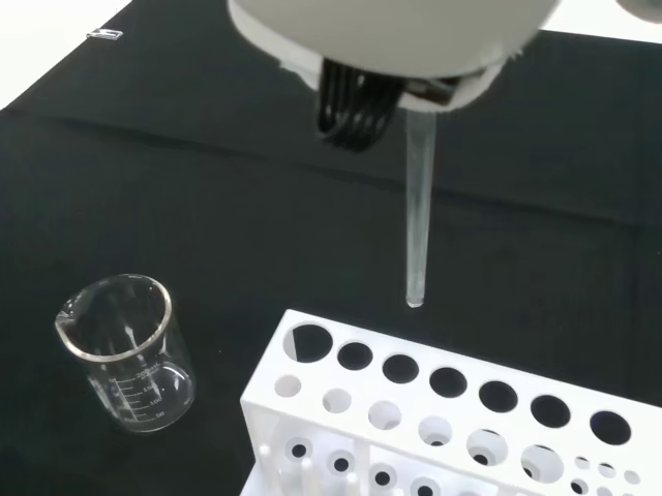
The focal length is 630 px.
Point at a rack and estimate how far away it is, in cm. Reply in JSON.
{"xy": [434, 408], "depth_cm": 36.1}
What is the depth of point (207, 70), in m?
0.796
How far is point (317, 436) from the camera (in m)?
0.445
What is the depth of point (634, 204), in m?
0.600
